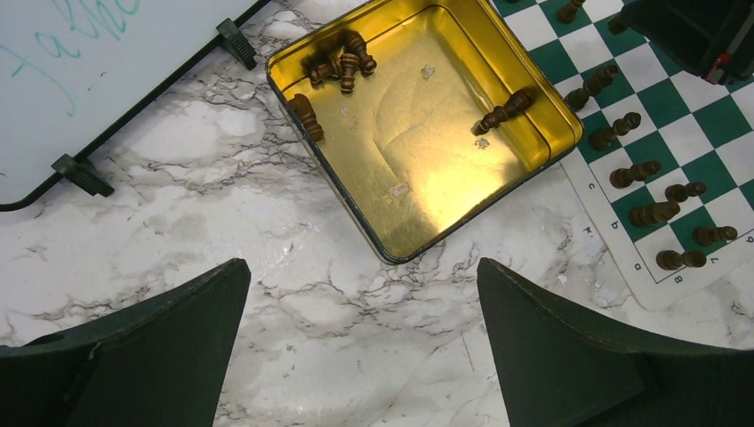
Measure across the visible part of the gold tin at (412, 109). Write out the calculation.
True size ≈ 17.3 cm
Endpoints: (322, 170), (516, 40)
Apparent size = √((516 - 322)² + (170 - 40)²) = 234 px
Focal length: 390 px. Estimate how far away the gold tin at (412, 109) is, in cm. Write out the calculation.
Distance from the camera = focal length × true size / apparent size = 390 × 17.3 / 234 = 28.8 cm
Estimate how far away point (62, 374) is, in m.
0.061
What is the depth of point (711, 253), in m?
0.317
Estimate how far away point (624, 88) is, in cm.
33.6
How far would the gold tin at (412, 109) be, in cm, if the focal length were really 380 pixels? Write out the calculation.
Distance from the camera = focal length × true size / apparent size = 380 × 17.3 / 234 = 28.1 cm
